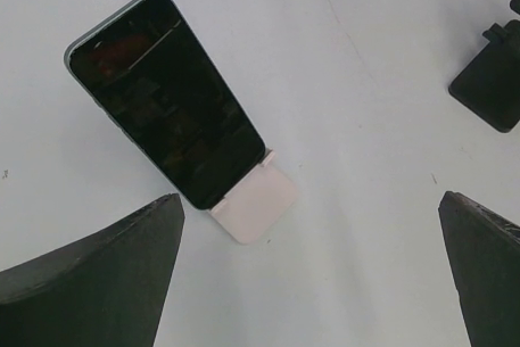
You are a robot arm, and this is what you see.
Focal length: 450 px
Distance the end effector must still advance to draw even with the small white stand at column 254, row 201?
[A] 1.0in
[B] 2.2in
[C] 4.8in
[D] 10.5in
[C] 4.8in
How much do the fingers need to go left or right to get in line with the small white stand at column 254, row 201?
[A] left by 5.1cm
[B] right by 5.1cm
[A] left by 5.1cm
